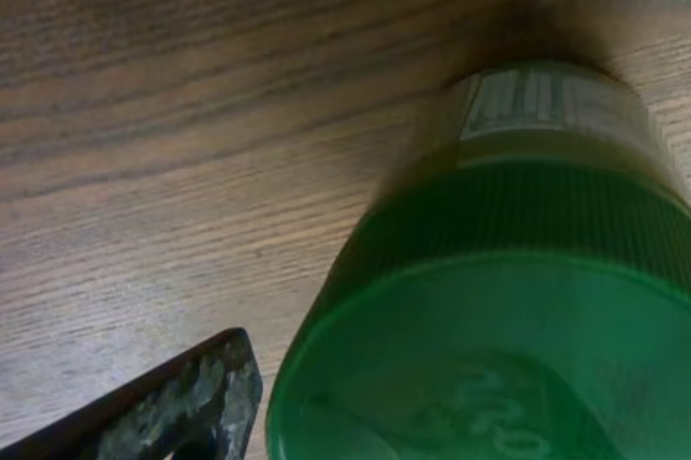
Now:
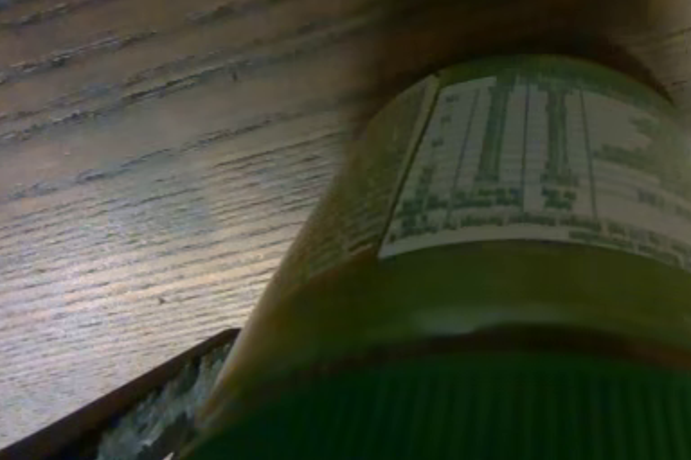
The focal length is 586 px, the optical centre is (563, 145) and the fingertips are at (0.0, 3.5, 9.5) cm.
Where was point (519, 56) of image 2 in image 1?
[531, 60]
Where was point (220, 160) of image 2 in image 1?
[319, 140]
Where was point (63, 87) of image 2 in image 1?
[218, 87]
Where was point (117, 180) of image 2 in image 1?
[242, 156]
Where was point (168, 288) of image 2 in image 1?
[265, 243]
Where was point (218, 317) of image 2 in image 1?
[300, 268]
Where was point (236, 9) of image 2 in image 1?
[344, 34]
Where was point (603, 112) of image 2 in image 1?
[586, 90]
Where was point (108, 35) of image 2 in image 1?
[255, 50]
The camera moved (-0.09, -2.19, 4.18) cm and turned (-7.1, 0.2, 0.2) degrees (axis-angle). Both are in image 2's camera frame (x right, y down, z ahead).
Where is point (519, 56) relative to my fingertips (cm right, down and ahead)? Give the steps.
In image 1: (531, 60)
Lens distortion: small
Corrected for the turn = (531, 60) rotated by (7.1, -0.2, -0.2) degrees = (528, -16)
Parallax in y = -16 - 56 = -72 px
Pixels from centre = -16 - 145 = -161 px
Depth = (focal length × move down - pixels from centre × move ahead) / parallax = (586 × (-2.19) - (-161) × 4.18) / (-72) = (-1283.34 - (-672.98)) / (-72) = -610.36 / (-72) = 8.5 cm
Right of the camera = (x - centre x) × depth / focal length = (519 - 563) × 8.5 / 586 = -0.6 cm
Down from the camera = (y - centre y) × depth / focal length = (56 - 145) × 8.5 / 586 = -1.3 cm
Offset = (right, down, depth) - fingertips = (-0.6, -1.3, 8.5) - (0.0, 3.5, 9.5) = (-0.6, -4.8, -1.0) cm
If I closed now, would that point be between the fingertips? no
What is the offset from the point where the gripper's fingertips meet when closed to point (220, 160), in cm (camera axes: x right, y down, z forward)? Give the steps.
In image 1: (319, 140)
Lens distortion: small
Corrected for the turn = (319, 140) rotated by (7.1, -0.2, -0.2) degrees = (314, 68)
Parallax in x = 314 - 220 = 94 px
Pixels from centre = 314 - 563 = -249 px
Depth = (focal length × move right - pixels from centre × move ahead) / parallax = (586 × (-0.09) - (-249) × 4.18) / 94 = (-52.74 - (-1040.82)) / 94 = 988.08 / 94 = 10.5 cm
Right of the camera = (x - centre x) × depth / focal length = (220 - 563) × 10.5 / 586 = -6.1 cm
Down from the camera = (y - centre y) × depth / focal length = (160 - 145) × 10.5 / 586 = 0.3 cm
Offset = (right, down, depth) - fingertips = (-6.1, 0.3, 10.5) - (0.0, 3.5, 9.5) = (-6.1, -3.2, 1.0) cm
If I closed now, would that point be between the fingertips? no
